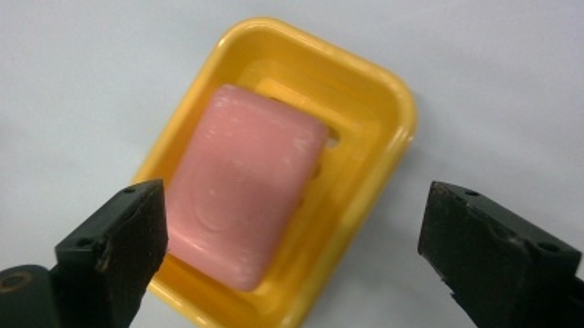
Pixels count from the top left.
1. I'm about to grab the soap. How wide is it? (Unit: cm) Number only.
5.0
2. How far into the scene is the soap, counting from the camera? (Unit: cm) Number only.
13.3
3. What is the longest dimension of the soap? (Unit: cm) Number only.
7.7
